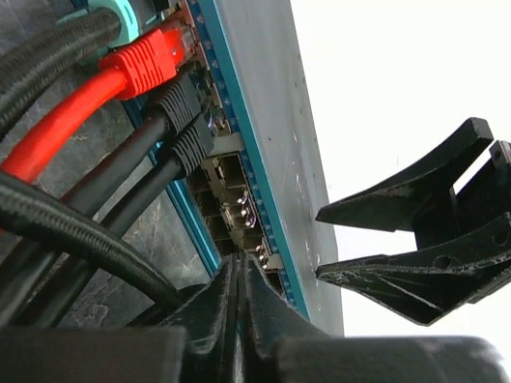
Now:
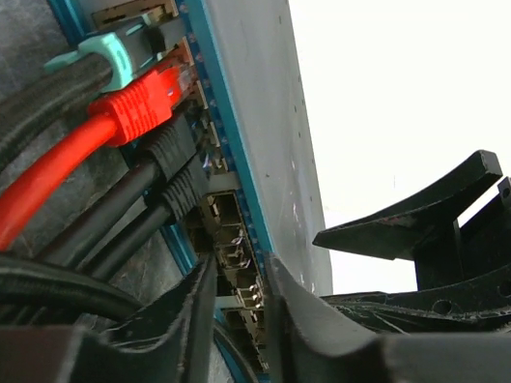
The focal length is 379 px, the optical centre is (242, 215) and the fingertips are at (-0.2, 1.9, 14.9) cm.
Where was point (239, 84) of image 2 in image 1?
[239, 46]
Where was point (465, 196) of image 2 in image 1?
[459, 163]
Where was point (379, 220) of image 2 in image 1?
[378, 192]
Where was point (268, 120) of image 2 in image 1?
[268, 88]
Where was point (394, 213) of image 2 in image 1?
[393, 184]
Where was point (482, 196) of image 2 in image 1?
[475, 162]
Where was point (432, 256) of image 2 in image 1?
[430, 223]
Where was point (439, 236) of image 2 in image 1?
[436, 204]
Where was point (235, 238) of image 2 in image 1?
[240, 198]
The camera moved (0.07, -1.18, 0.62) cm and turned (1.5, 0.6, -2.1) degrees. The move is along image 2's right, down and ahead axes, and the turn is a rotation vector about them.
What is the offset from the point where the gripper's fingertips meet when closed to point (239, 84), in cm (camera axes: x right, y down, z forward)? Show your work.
Same point in image 1: (239, 46)
Lens distortion: small
With the camera's turn undone = (239, 46) rotated by (-1.5, -0.6, 2.1) degrees = (241, 58)
Parallax in y = 58 - 84 = -26 px
Pixels from centre = 58 - 215 = -157 px
Depth = (focal length · move down - pixels from centre · move ahead) / parallax = (379 · (-1.18) - (-157) · 0.62) / (-26) = (-447.22 - (-97.34)) / (-26) = -349.88 / (-26) = 13.5 cm
Right of the camera = (x - centre x) · depth / focal length = (239 - 242) · 13.5 / 379 = -0.1 cm
Down from the camera = (y - centre y) · depth / focal length = (84 - 215) · 13.5 / 379 = -4.7 cm
Offset = (right, down, depth) - fingertips = (-0.1, -4.7, 13.5) - (-0.2, 1.9, 14.9) = (0.1, -6.6, -1.4) cm
Between the fingers? no
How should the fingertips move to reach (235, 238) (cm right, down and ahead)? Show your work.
Same point in image 1: (240, 198)
Lens distortion: small
With the camera's turn undone = (240, 198) rotated by (-1.5, -0.6, 2.1) degrees = (236, 208)
Parallax in y = 208 - 238 = -30 px
Pixels from centre = 208 - 215 = -7 px
Depth = (focal length · move down - pixels from centre · move ahead) / parallax = (379 · (-1.18) - (-7) · 0.62) / (-30) = (-447.22 - (-4.34)) / (-30) = -442.88 / (-30) = 14.8 cm
Right of the camera = (x - centre x) · depth / focal length = (235 - 242) · 14.8 / 379 = -0.3 cm
Down from the camera = (y - centre y) · depth / focal length = (238 - 215) · 14.8 / 379 = 0.9 cm
Offset = (right, down, depth) - fingertips = (-0.3, 0.9, 14.8) - (-0.2, 1.9, 14.9) = (-0.1, -1.0, -0.1) cm
Between the fingers? maybe
